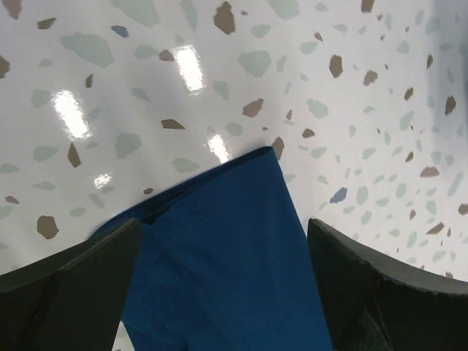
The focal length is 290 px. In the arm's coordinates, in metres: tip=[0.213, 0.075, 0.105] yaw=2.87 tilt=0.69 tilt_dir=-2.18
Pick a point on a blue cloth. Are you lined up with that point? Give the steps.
Blue cloth: pixel (223, 281)
Where the gripper would land, going straight down: (197, 185)
Offset right in the picture ≈ 0.022 m
Offset up in the picture ≈ -0.093 m
Picture right, in the arm's axes = (cos(yaw), sin(yaw)) = (cos(2.87), sin(2.87)) = (-0.963, 0.268)
Picture up, in the arm's axes = (-sin(yaw), cos(yaw)) = (-0.268, -0.963)
Move = offset right · picture right + offset up · picture up = 0.022 · (-0.963, 0.268) + (-0.093) · (-0.268, -0.963) = (0.004, 0.095) m
Goal = tip + move = (0.213, 0.075) + (0.004, 0.095) = (0.217, 0.170) m
Length of the move = √(0.004² + 0.095²) = 0.095 m
Lined up (within 0.02 m)? 0.095 ≥ 0.02, so no
